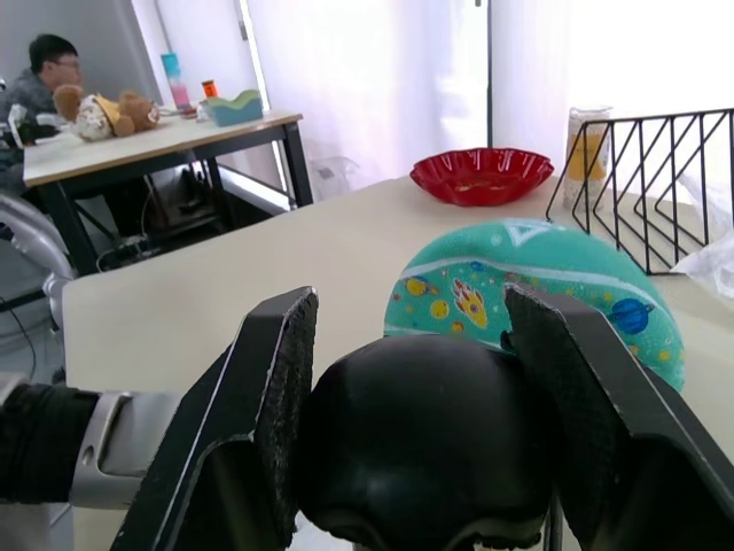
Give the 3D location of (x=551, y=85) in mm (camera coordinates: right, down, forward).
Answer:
(341, -345, 830)

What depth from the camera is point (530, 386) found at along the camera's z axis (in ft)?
0.260

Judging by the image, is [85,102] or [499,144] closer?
[499,144]

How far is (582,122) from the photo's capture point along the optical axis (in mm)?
605

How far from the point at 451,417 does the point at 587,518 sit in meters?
0.024

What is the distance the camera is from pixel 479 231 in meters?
0.302

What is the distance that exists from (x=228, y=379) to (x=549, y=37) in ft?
3.043

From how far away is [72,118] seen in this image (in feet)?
4.859

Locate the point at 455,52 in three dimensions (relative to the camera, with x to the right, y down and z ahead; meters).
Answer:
(0.196, -0.482, 0.986)

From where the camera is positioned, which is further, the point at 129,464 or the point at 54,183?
the point at 54,183

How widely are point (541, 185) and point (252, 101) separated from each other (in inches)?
40.12

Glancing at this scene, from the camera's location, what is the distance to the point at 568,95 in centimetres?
80.8

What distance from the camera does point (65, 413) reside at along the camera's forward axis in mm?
242

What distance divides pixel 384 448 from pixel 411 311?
255 millimetres

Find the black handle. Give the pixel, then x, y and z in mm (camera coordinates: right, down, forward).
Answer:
(424, 436), at (8, 24, 65)

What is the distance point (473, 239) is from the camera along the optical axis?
30.2cm

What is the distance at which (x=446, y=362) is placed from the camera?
76 mm

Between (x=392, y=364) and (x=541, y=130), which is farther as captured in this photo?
(x=541, y=130)

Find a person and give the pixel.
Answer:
[52, 70]
